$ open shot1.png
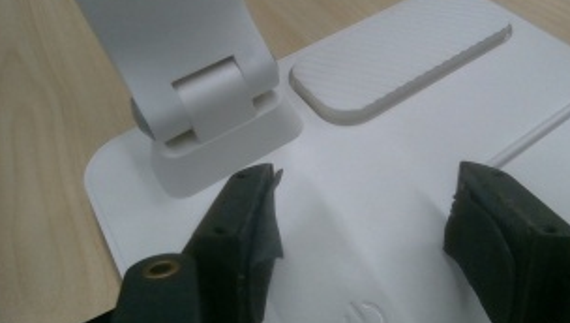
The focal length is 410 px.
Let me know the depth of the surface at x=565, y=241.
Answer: 6.1 centimeters
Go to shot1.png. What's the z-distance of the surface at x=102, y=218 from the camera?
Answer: 12.2 centimeters
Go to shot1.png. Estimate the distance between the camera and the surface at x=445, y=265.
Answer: 9.9 centimeters
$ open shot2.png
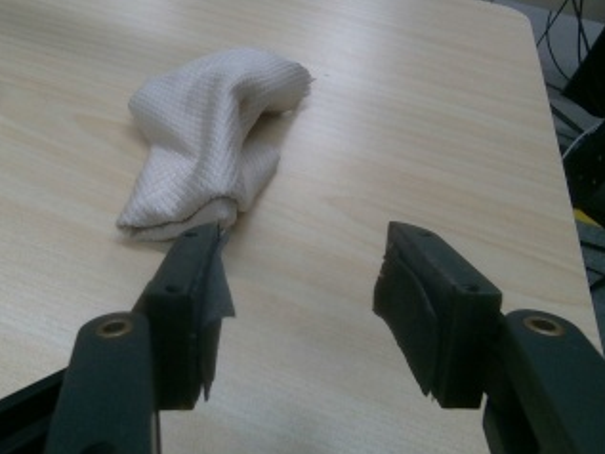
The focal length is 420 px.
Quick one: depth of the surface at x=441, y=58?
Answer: 33.6 centimeters
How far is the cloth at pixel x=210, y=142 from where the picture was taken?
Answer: 16.9 centimeters
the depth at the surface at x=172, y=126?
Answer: 19.9 centimeters
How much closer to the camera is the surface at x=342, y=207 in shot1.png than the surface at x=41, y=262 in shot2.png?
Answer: 4.7 centimeters
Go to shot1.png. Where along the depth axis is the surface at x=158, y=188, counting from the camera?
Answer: 12.6 centimeters
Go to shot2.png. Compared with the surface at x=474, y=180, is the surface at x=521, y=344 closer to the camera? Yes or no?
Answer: yes
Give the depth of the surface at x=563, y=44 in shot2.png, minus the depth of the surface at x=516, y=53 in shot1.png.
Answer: 158.3 centimeters
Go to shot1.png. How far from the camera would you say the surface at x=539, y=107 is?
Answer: 12.5 centimeters
